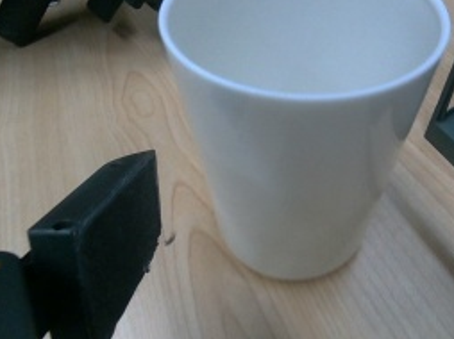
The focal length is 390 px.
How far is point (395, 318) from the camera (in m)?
0.148
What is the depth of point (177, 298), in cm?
15.3
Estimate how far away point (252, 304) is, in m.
0.152
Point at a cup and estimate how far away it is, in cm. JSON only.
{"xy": [304, 27], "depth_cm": 13.8}
